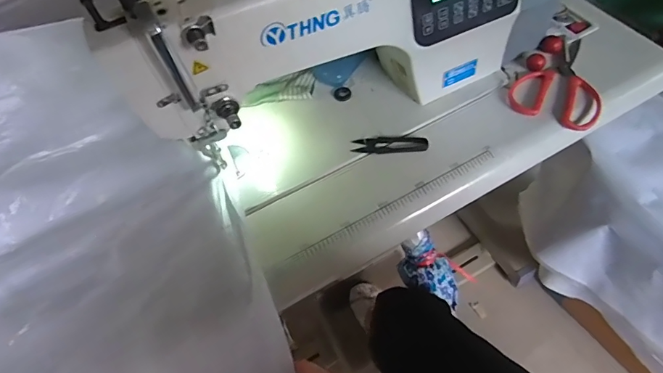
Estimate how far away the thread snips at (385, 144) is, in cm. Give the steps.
Opposite edges: (352, 143), (428, 141)
Real span ≈ 9.9 cm
Span in the image = √((428 − 352)² + (143 − 141)²) = 76 px
Focal length ≈ 440 px
Depth = focal length × real span ÷ span in the image = 440 × 9.9 ÷ 76 = 57.3 cm
